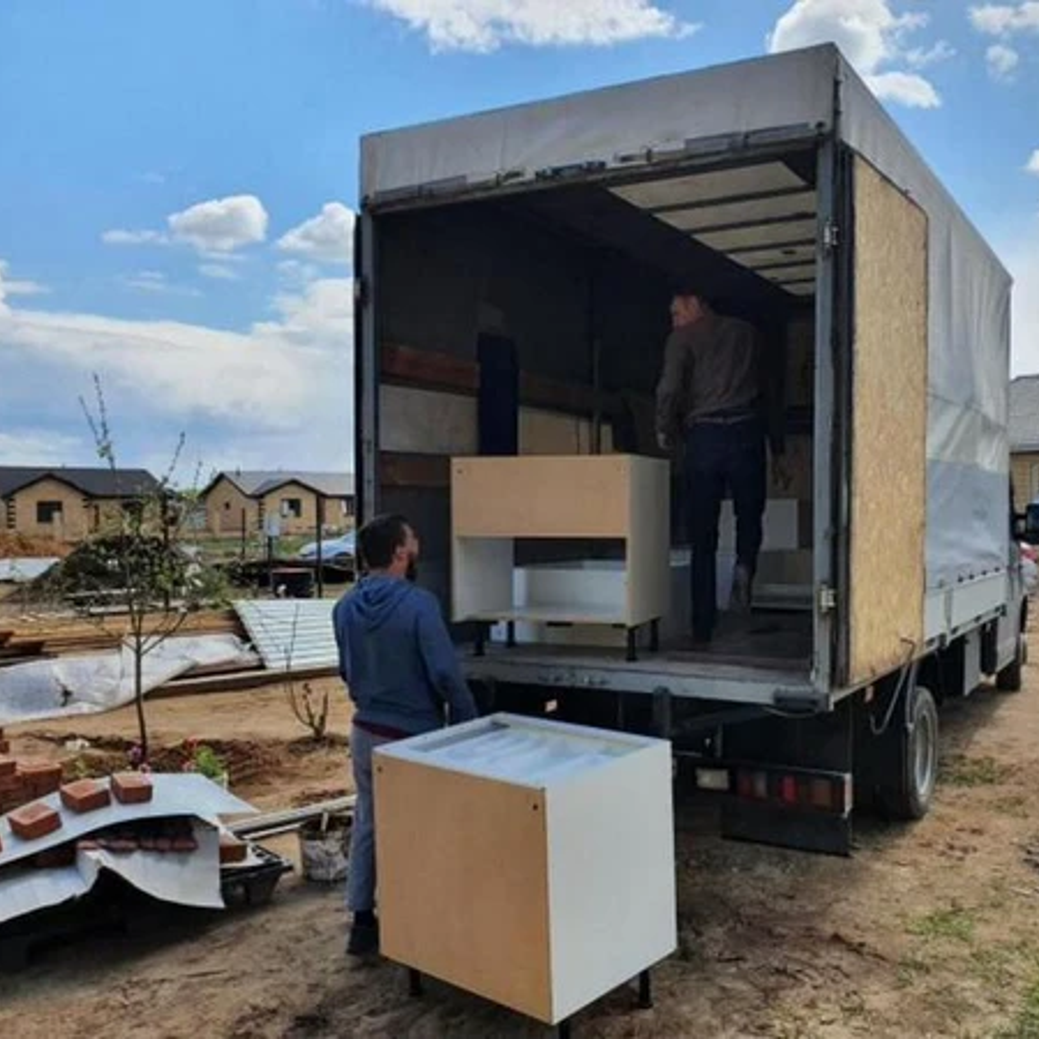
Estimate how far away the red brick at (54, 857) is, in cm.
383.6
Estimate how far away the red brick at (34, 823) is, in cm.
383.4
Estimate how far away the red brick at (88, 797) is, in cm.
397.7
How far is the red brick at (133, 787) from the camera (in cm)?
400.4
